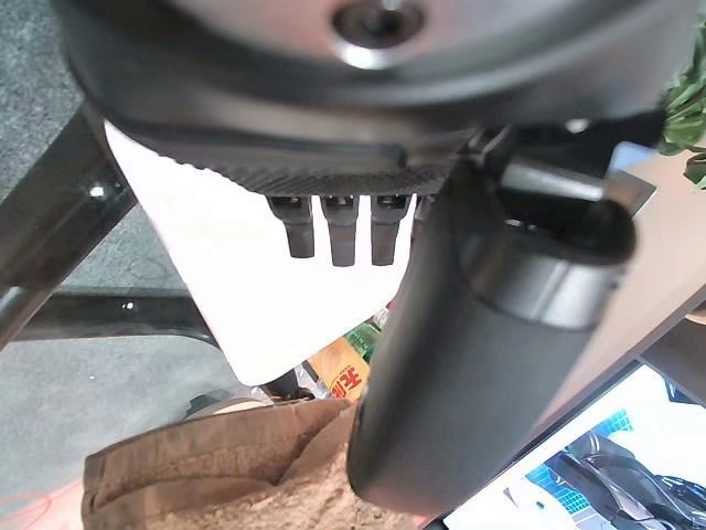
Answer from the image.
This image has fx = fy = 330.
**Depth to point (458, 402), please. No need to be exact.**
6 centimeters

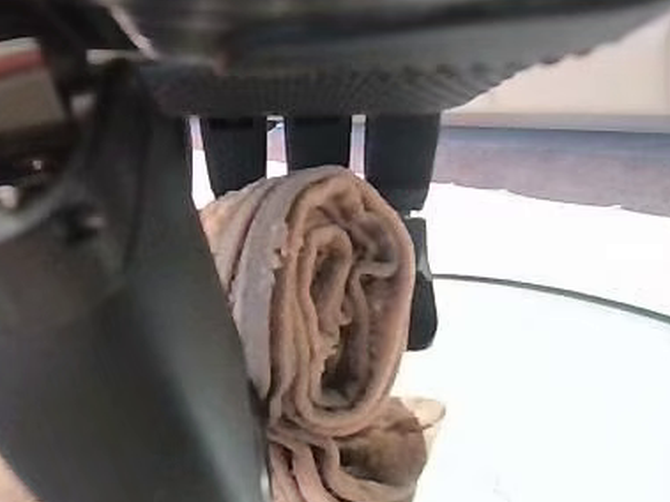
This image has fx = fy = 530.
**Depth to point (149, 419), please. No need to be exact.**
7 centimeters

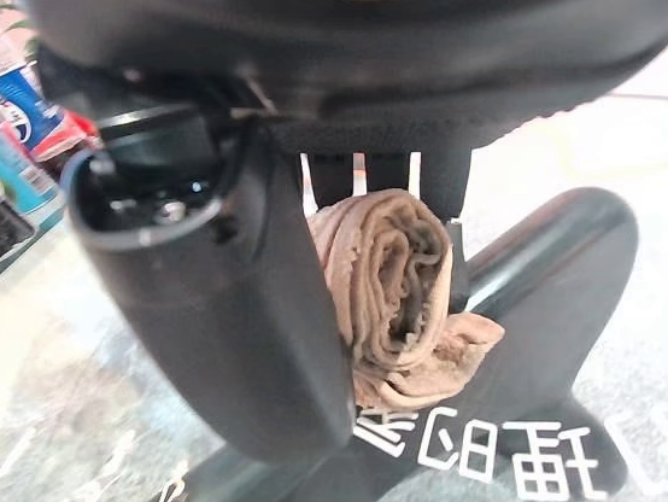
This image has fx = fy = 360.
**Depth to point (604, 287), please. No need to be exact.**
14 centimeters

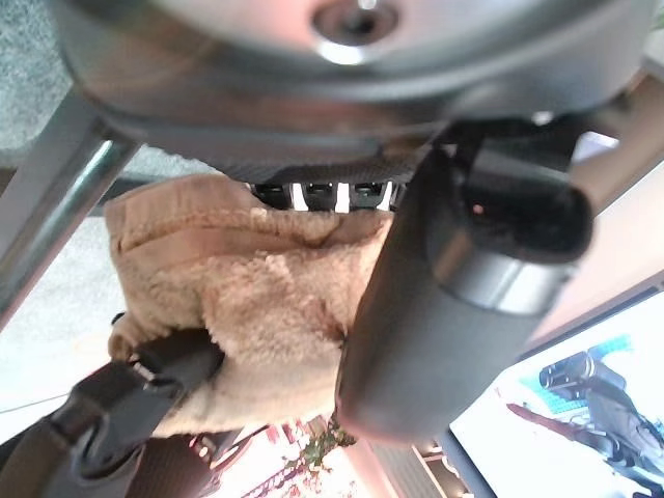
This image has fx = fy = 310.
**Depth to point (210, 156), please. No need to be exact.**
7 centimeters

